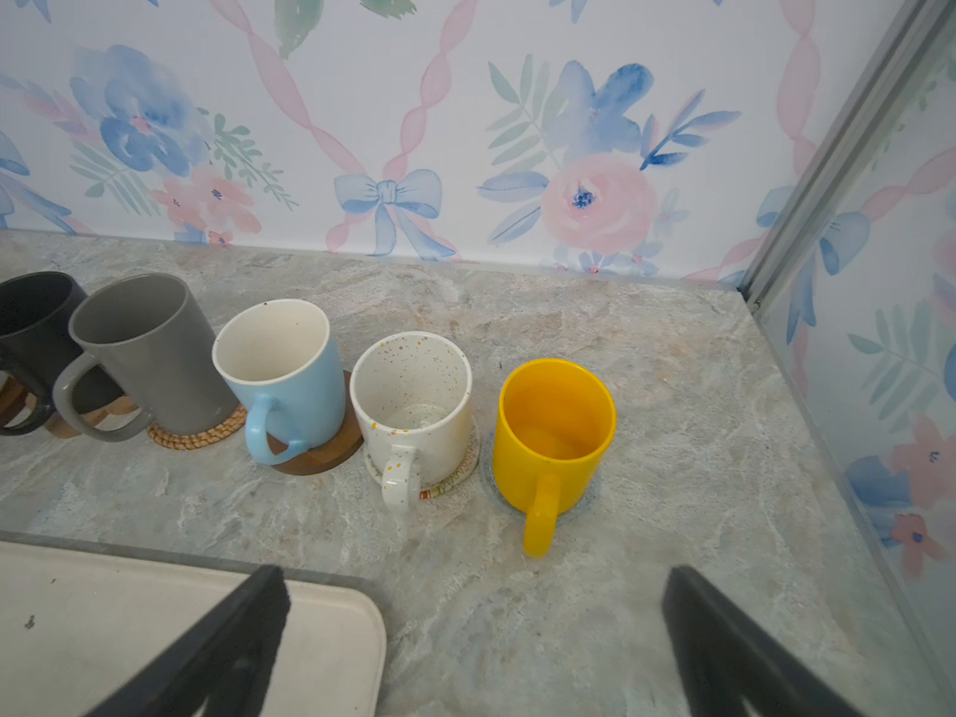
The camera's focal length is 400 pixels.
Query: Need the left-right offset of the woven coaster at <459, 477> wrt the fingertips.
Result: Left: 0.010 m.
Query: Project the fingertip-to-woven coaster at <459, 477> vector onto the approach axis: how long is it?
Result: Approx. 0.209 m.
